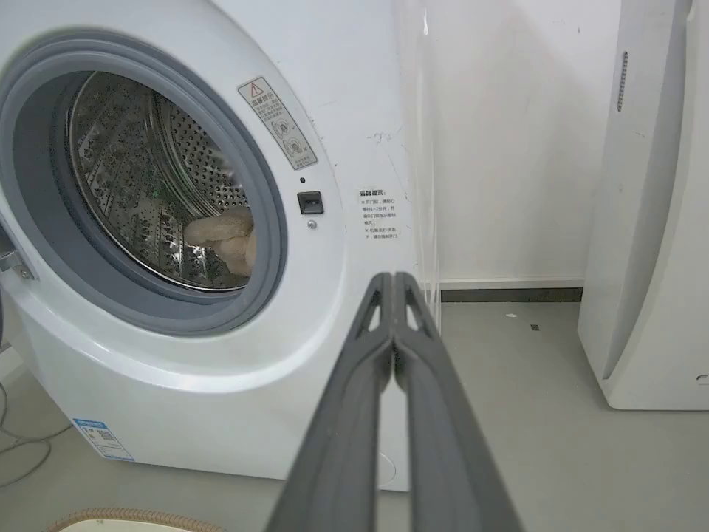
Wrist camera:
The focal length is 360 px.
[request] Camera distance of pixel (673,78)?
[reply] Approx. 14.5 inches
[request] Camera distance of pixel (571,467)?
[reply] Approx. 21.5 inches
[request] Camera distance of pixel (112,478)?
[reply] Approx. 26.9 inches
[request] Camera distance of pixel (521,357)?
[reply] Approx. 29.9 inches
